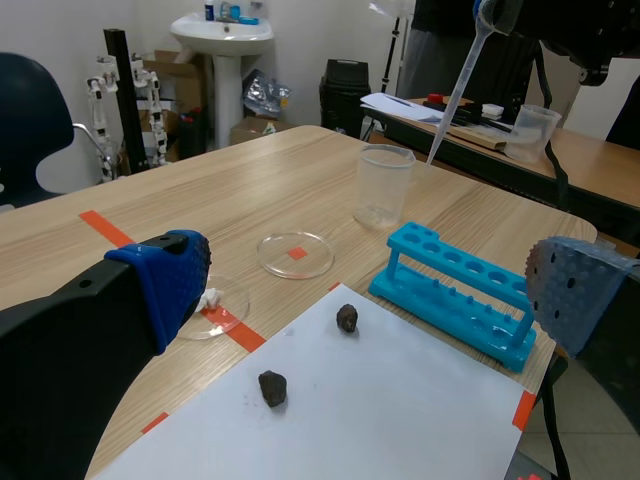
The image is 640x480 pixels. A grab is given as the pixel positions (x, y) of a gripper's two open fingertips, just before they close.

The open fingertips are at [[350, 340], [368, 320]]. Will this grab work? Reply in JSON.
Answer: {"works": false, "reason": "slips"}

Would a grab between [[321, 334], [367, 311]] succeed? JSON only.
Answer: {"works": true}

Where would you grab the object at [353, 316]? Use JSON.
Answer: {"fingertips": [[330, 330], [360, 316]]}

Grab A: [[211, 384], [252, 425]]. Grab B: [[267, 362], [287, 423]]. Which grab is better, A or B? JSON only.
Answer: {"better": "B", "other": "misses"}

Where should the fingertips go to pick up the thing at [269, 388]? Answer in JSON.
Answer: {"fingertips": [[247, 398], [298, 384]]}

